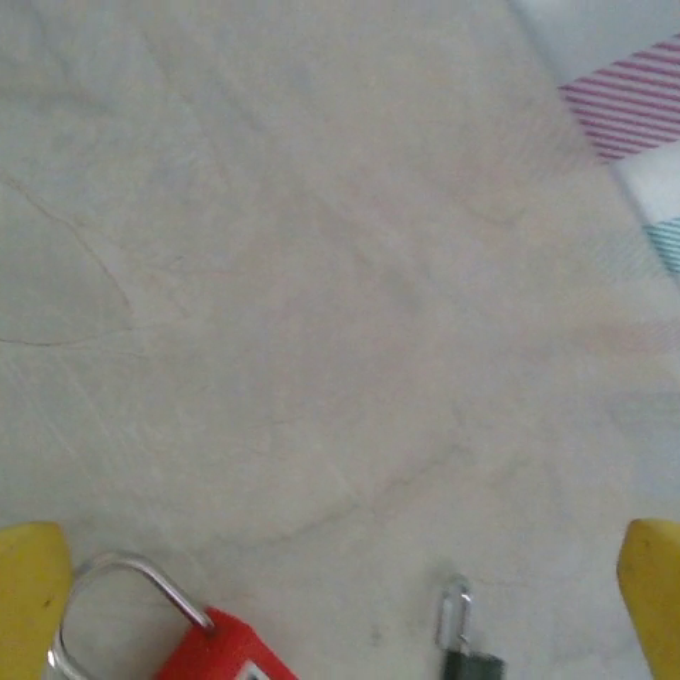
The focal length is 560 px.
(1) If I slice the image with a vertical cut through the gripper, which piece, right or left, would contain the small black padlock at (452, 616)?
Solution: right
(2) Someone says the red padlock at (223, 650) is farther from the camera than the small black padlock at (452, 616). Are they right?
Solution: no
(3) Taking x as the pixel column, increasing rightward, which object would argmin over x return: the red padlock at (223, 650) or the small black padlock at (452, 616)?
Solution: the red padlock
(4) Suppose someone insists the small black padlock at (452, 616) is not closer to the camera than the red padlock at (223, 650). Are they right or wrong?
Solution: right
